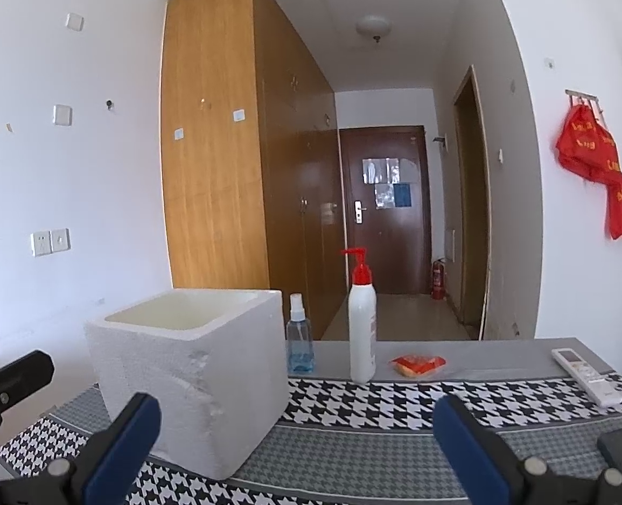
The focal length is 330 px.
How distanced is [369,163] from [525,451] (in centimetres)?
387.5

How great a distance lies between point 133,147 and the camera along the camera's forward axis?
56.71 inches

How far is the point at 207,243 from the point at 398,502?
158.0 cm

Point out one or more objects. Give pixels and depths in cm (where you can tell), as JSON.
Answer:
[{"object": "white foam box", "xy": [193, 370], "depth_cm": 24.9}, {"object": "white remote", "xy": [588, 373]}, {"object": "blue spray bottle", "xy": [300, 335], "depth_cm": 51.4}, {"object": "white pump bottle", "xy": [361, 319], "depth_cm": 45.8}, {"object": "small orange-red soft packet", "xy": [418, 363], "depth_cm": 46.9}]

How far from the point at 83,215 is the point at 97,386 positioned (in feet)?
3.220

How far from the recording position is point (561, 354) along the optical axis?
0.439 m

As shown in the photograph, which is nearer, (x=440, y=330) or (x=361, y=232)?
(x=440, y=330)

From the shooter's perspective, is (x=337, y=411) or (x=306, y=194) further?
(x=306, y=194)

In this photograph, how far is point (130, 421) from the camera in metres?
0.075

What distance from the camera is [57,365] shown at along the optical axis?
945 millimetres

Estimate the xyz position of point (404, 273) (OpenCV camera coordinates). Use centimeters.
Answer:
(114.4, 23.3, 392.4)

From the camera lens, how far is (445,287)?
11.823 feet

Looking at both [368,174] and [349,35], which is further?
[368,174]

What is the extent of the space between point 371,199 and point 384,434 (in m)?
3.747

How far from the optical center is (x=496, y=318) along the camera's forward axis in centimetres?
179.7

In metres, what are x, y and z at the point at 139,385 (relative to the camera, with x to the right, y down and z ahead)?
(-0.170, 0.127, 0.276)

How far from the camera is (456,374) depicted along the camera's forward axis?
0.460 meters

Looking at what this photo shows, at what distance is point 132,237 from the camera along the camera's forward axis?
1.448m
